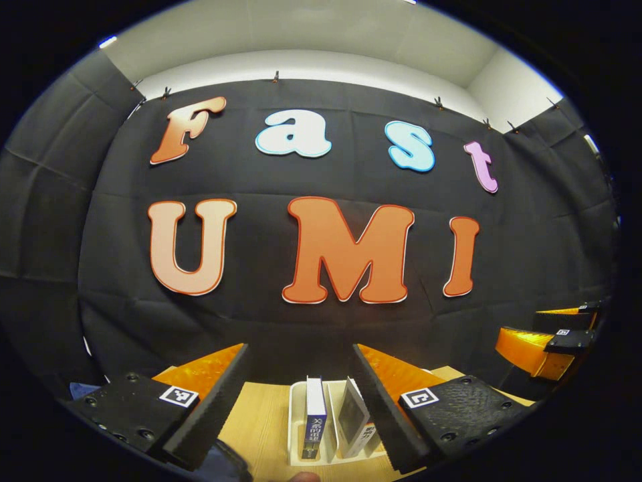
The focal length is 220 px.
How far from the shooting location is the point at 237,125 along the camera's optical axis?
0.591m

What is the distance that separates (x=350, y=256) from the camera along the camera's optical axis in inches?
23.04

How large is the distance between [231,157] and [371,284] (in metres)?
0.612

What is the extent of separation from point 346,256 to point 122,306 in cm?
80.2

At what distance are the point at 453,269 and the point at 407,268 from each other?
0.664ft

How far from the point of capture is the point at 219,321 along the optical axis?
1.822ft

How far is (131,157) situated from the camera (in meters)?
0.525

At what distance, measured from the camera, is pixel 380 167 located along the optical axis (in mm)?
635

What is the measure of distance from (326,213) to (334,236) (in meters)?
0.074

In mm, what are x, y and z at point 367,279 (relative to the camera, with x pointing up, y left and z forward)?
(-124, -135, 596)

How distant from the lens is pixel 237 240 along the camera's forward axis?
56.3 centimetres

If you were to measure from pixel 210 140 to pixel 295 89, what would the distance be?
0.401m

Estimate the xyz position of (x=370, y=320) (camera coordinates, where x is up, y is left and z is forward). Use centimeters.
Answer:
(-27.5, -15.6, 60.2)

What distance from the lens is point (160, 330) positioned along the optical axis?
0.522m

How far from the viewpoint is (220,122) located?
22.97 inches

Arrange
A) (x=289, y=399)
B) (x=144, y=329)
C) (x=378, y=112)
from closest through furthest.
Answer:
1. (x=289, y=399)
2. (x=144, y=329)
3. (x=378, y=112)

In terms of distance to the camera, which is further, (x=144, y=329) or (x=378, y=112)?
(x=378, y=112)

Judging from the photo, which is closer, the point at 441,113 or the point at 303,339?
the point at 303,339

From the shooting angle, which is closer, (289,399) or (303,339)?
(289,399)

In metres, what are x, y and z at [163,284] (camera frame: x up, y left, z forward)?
(-0.156, 0.497, 0.533)

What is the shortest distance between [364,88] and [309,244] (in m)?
0.781

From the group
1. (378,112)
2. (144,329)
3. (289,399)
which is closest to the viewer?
(289,399)

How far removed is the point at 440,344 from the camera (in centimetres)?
62.2
